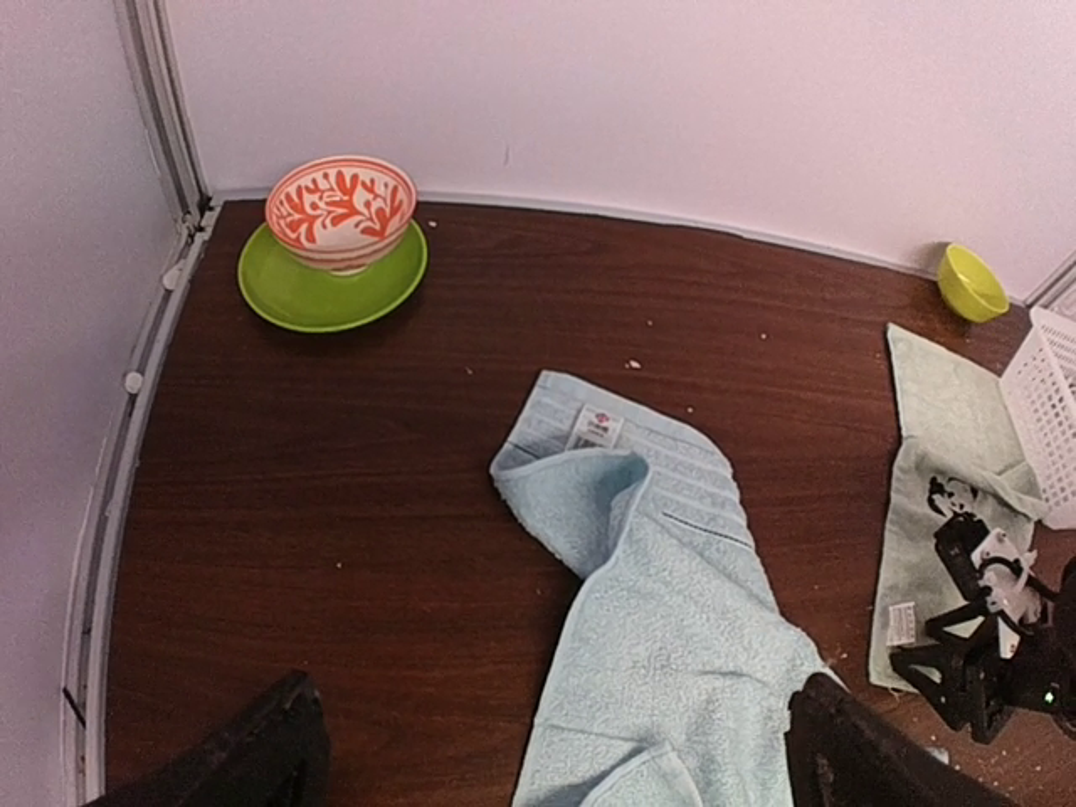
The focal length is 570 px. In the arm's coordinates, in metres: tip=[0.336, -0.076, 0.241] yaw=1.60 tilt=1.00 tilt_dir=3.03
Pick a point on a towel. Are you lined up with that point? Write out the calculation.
Towel: at (678, 671)
Going straight down, the gripper lands at: (474, 727)
Gap right in the picture ~ 0.121 m
Gap up in the picture ~ 0.033 m
Picture right, in the arm's axes = (cos(yaw), sin(yaw)) = (cos(1.60), sin(1.60)) = (-0.029, 1.000)
Picture up, in the arm's axes = (-sin(yaw), cos(yaw)) = (-1.000, -0.029)
Move = gap right * picture right + gap up * picture up = 0.121 * (-0.029, 1.000) + 0.033 * (-1.000, -0.029) = (-0.037, 0.120) m
Target = tip + move = (0.336, -0.076) + (-0.037, 0.120) = (0.299, 0.044) m
Distance to move = sqrt((-0.037)**2 + 0.120**2) = 0.126 m
Lined up (within 0.02 m)? 0.126 >= 0.02, so no
